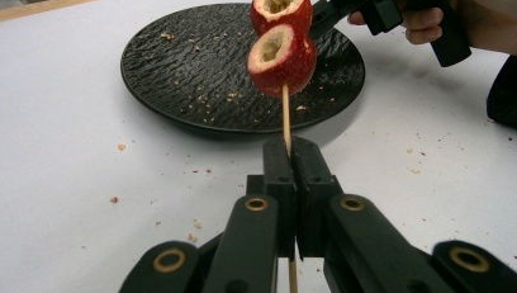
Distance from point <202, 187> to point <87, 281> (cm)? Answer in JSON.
{"value_cm": 7.4}
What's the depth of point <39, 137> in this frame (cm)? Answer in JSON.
{"value_cm": 19.4}
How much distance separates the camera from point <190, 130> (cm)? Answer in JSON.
{"value_cm": 20.7}
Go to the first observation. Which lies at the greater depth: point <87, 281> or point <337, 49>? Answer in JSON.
{"value": "point <337, 49>"}
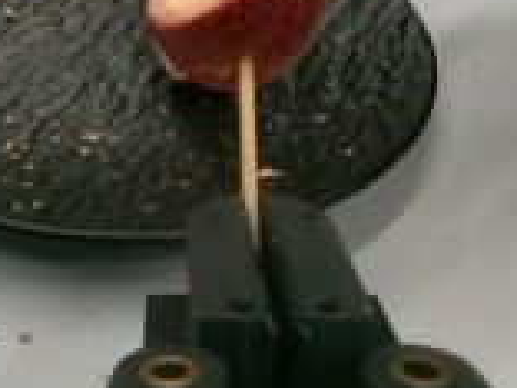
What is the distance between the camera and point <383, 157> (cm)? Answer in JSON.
{"value_cm": 21.3}
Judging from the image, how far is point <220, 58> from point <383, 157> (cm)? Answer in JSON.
{"value_cm": 11.1}
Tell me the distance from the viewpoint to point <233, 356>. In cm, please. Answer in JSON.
{"value_cm": 7.8}
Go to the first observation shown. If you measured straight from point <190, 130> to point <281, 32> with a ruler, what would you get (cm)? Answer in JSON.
{"value_cm": 11.5}
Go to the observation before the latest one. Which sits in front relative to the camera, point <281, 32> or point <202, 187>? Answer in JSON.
{"value": "point <281, 32>"}
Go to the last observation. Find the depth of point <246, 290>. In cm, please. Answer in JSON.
{"value_cm": 8.3}
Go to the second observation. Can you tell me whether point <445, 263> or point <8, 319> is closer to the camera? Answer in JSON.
{"value": "point <8, 319>"}
